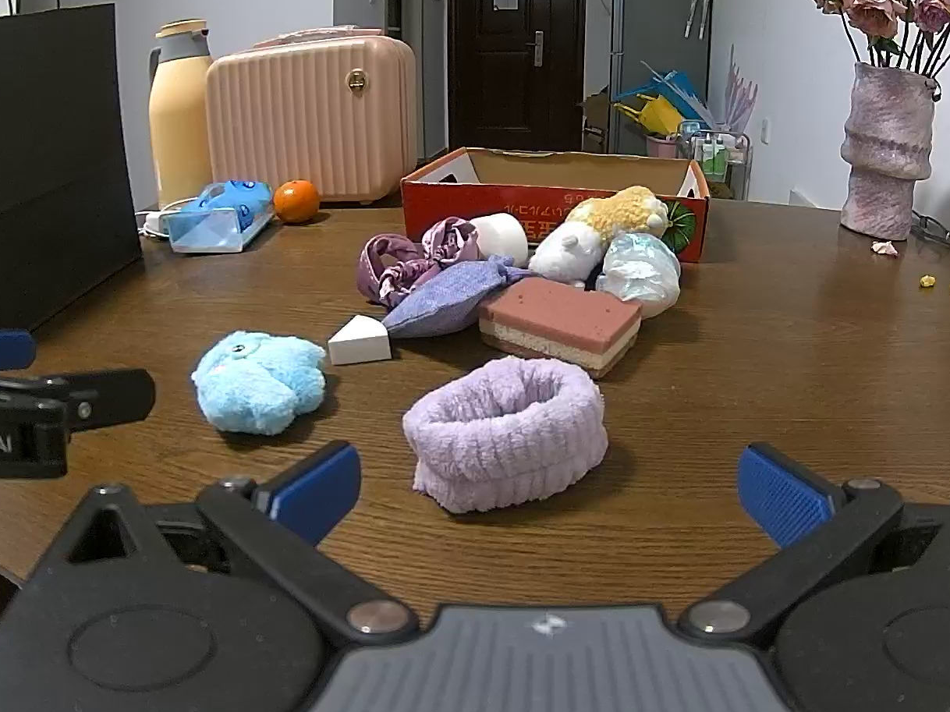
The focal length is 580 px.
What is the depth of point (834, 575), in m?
0.065
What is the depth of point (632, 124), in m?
3.102
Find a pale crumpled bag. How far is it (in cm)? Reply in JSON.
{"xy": [640, 274], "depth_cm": 42.3}
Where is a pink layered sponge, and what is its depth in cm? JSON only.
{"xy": [560, 324], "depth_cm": 39.3}
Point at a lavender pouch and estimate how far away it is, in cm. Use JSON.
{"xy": [446, 303], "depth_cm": 38.6}
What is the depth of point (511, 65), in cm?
474.7
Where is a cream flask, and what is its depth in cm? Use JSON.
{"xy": [178, 113], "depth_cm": 72.6}
